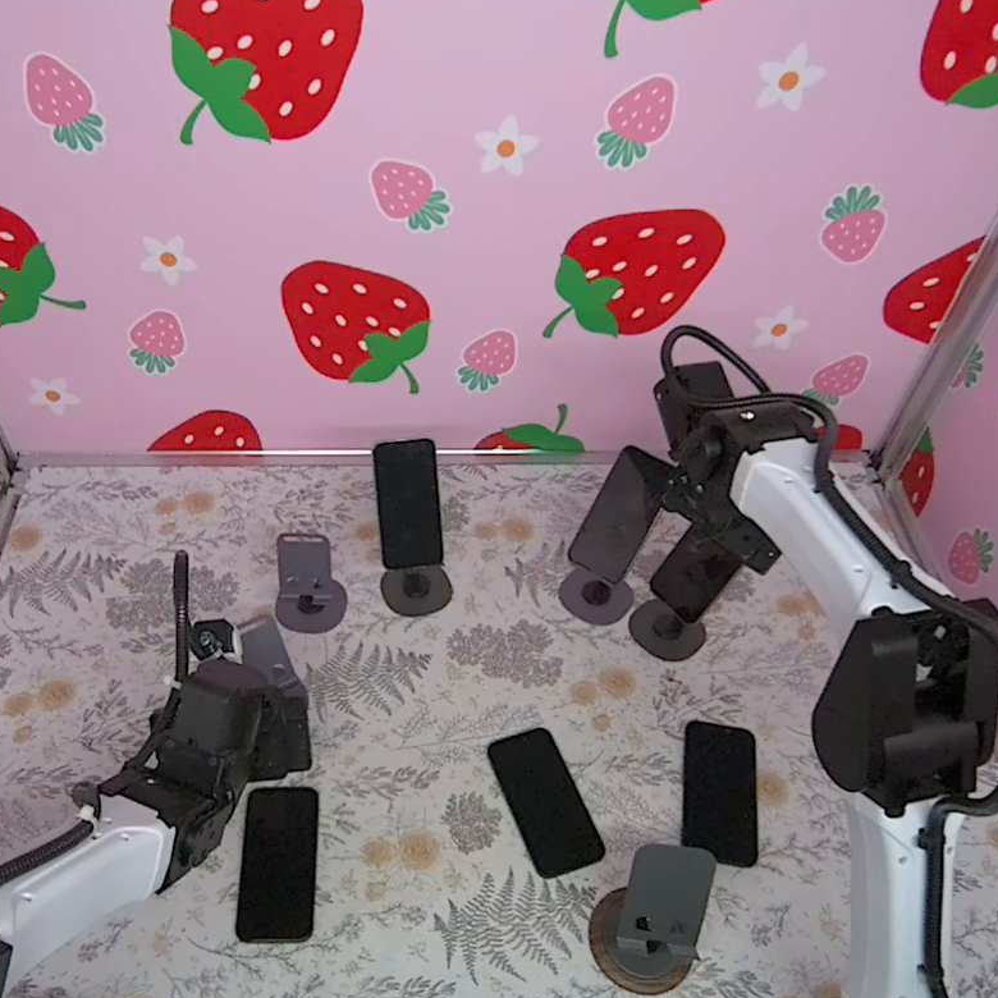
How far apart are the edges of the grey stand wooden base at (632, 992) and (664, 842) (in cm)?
15.6
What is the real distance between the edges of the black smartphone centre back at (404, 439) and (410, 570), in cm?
14.5
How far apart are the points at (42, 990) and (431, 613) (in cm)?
53.9
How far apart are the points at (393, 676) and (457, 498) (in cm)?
28.0
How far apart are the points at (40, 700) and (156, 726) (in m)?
0.239
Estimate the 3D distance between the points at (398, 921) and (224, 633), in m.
0.313
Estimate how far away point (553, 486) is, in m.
1.215
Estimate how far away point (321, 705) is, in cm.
100.4
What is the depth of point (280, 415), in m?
1.224
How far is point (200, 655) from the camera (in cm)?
78.7
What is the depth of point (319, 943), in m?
0.849
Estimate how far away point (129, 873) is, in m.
0.587
